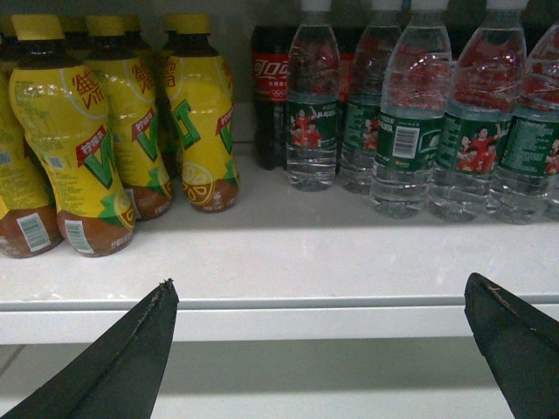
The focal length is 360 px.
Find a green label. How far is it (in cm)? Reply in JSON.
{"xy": [408, 141], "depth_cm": 35.5}
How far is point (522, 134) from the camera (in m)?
0.349
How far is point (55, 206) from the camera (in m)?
0.339
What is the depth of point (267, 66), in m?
0.443
